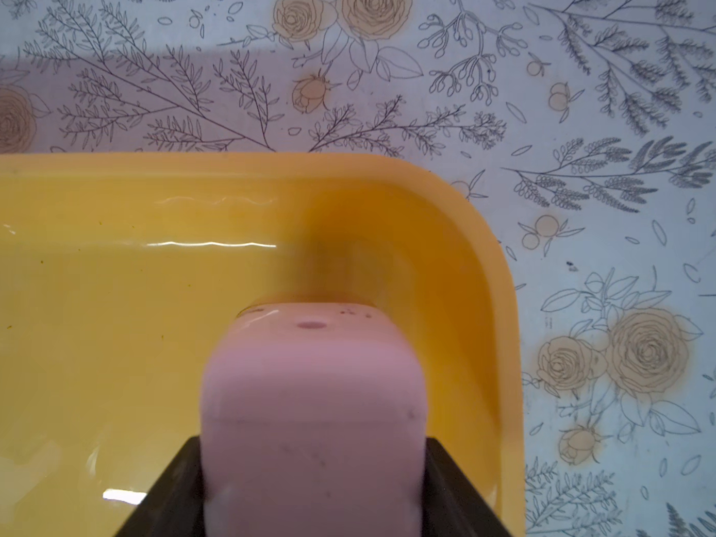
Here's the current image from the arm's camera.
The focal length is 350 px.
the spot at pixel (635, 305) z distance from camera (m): 0.202
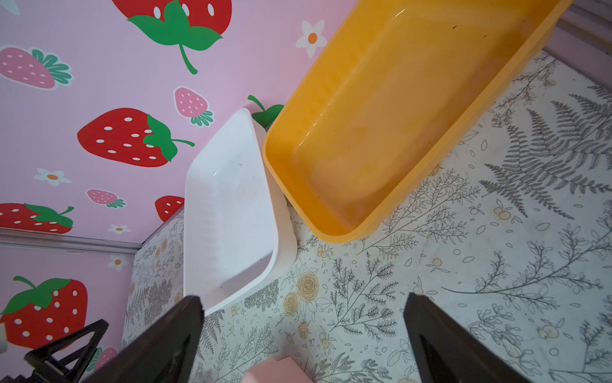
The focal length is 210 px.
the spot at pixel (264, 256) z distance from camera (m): 0.402
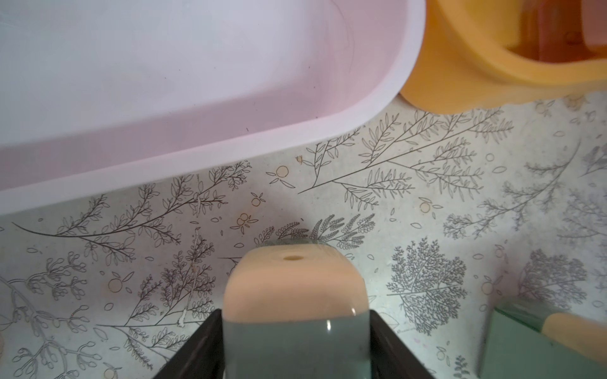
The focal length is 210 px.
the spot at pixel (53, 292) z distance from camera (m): 0.141
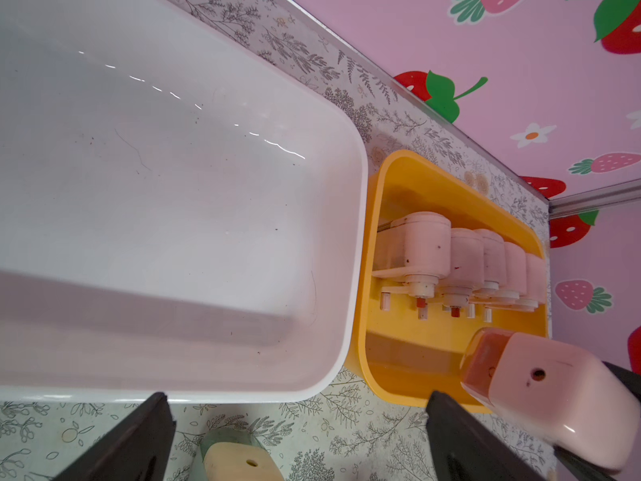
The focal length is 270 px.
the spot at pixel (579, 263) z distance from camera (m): 0.675
